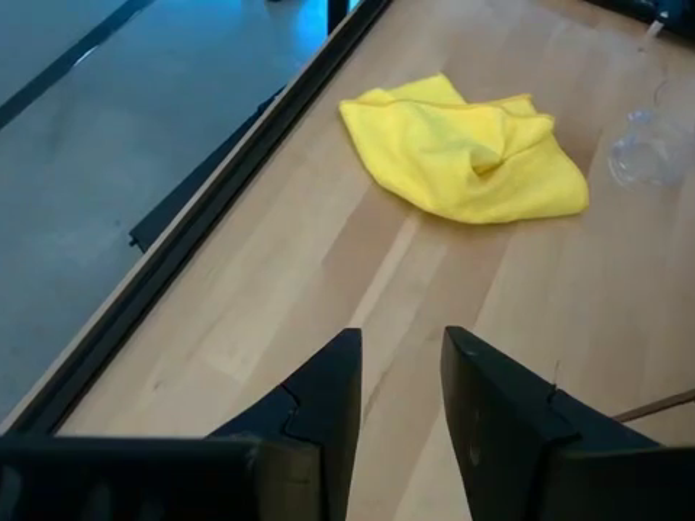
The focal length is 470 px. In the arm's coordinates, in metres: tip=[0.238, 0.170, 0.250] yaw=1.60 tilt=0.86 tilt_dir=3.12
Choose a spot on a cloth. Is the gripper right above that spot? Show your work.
Cloth: pixel (470, 158)
Going straight down, the gripper lands at: (355, 471)
Gap right in the picture ≈ 0.097 m
Gap up in the picture ≈ 0.243 m
Picture right, in the arm's axes = (cos(yaw), sin(yaw)) = (cos(1.60), sin(1.60)) = (-0.029, 1.000)
Picture up, in the arm's axes = (-sin(yaw), cos(yaw)) = (-1.000, -0.029)
Move = gap right · picture right + gap up · picture up = 0.097 · (-0.029, 1.000) + 0.243 · (-1.000, -0.029) = (-0.246, 0.090) m
New position = tip + move = (0.238, 0.170) + (-0.246, 0.090) = (-0.008, 0.260) m
Length of the move = √((-0.246)² + 0.090²) = 0.262 m
Lined up (within 0.02 m)? 0.262 ≥ 0.02, so no
